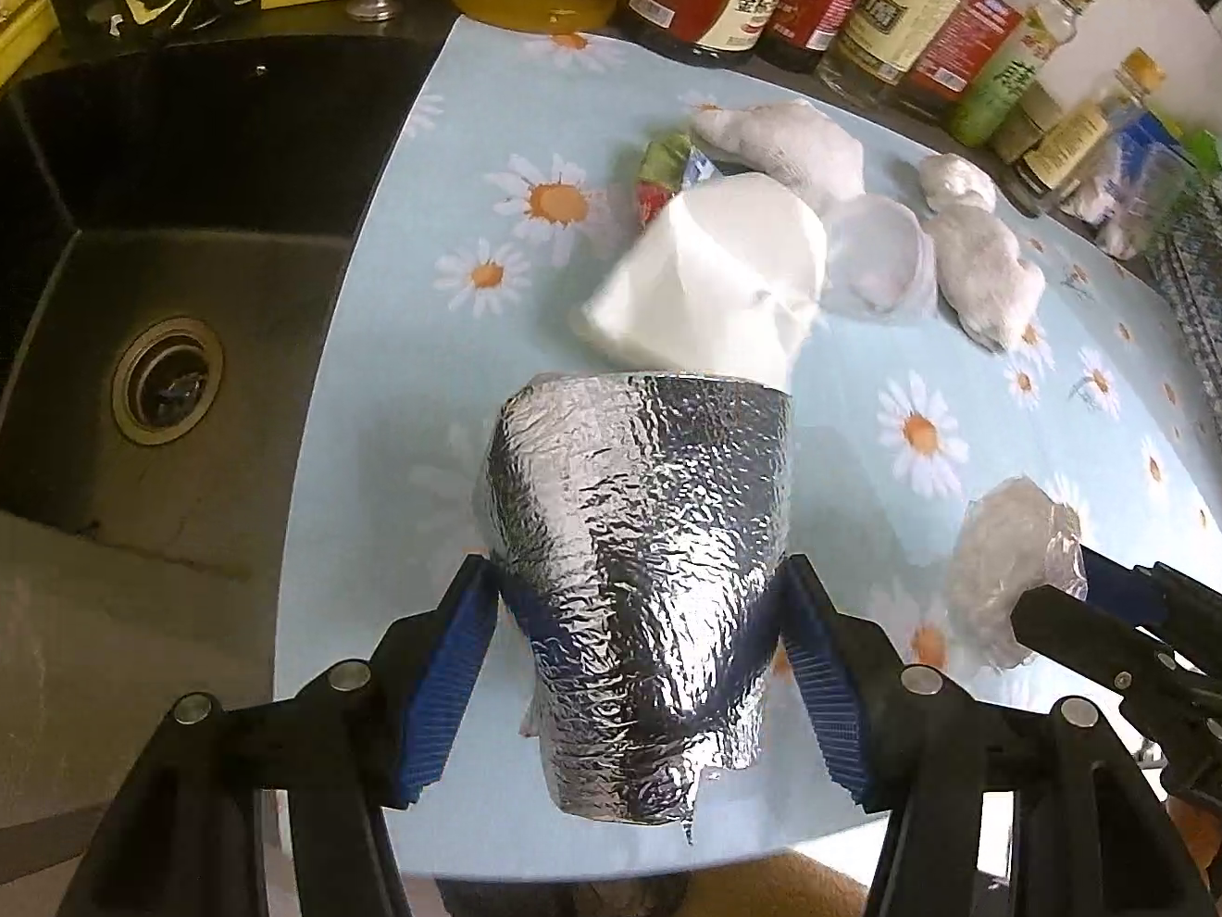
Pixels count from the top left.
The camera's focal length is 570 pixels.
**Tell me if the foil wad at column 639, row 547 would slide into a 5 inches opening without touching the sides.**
Yep

